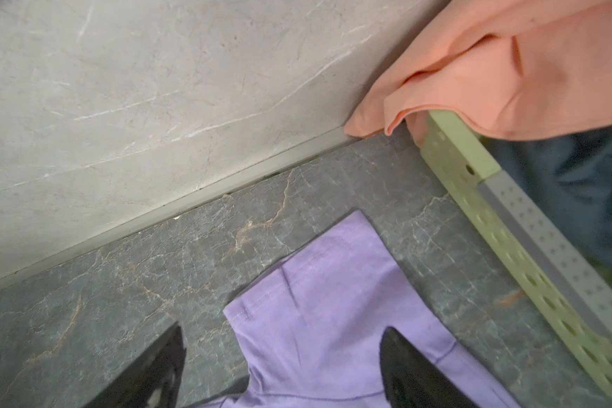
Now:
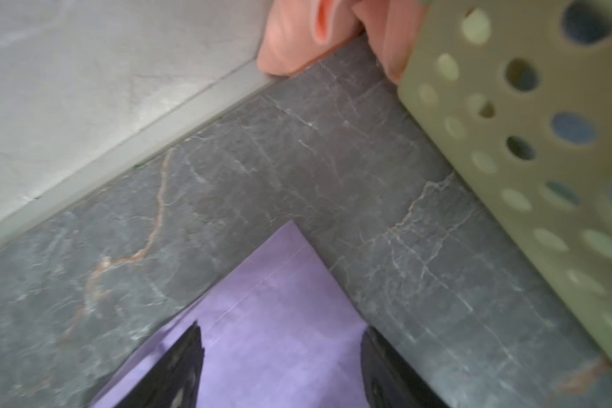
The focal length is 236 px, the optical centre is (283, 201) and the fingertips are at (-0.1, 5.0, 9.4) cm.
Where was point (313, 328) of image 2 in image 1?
[367, 264]
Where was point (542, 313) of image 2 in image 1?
[490, 265]
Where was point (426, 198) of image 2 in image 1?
[433, 204]
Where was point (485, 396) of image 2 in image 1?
[458, 305]
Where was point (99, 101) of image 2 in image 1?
[261, 141]
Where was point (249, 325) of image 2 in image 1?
[332, 260]
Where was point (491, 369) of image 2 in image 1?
[462, 292]
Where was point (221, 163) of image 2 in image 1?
[321, 178]
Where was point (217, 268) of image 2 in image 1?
[315, 231]
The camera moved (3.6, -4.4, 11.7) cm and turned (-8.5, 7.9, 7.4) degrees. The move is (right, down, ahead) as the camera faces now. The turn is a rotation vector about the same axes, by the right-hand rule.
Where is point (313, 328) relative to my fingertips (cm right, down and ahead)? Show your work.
Match in image 1: (367, 264)
Lens distortion: small
Corrected for the turn = (367, 264) rotated by (8.5, -7.9, -7.4) degrees = (335, 218)
Shift in y = 218 - 328 = -110 px
Pixels from centre = 218 - 201 = 17 px
Depth = (focal length * move down - pixels from centre * move ahead) / shift = (236 * (-4.4) - 17 * 11.7) / (-110) = (-1038.4 - 198.9) / (-110) = -1237.3 / (-110) = 11.2 cm
Right of the camera ≈ 1.5 cm
Down from the camera ≈ 5.6 cm
From the fingertips = (right, down, depth) - fingertips = (1.5, 5.6, 11.2) - (-0.1, 5.0, 9.4) = (1.6, 0.6, 1.8) cm
Between the fingers? maybe
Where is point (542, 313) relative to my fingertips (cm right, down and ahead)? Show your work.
Match in image 1: (490, 265)
Lens distortion: small
Corrected for the turn = (490, 265) rotated by (8.5, -7.9, -7.4) degrees = (439, 202)
Shift in y = 202 - 313 = -111 px
Pixels from centre = 202 - 201 = 1 px
Depth = (focal length * move down - pixels from centre * move ahead) / shift = (236 * (-4.4) - 1 * 11.7) / (-111) = (-1038.4 - 11.7) / (-111) = -1050.1 / (-111) = 9.5 cm
Right of the camera ≈ 10.5 cm
Down from the camera ≈ 4.2 cm
From the fingertips = (right, down, depth) - fingertips = (10.5, 4.2, 9.5) - (-0.1, 5.0, 9.4) = (10.6, -0.8, 0.1) cm
Between the fingers? no
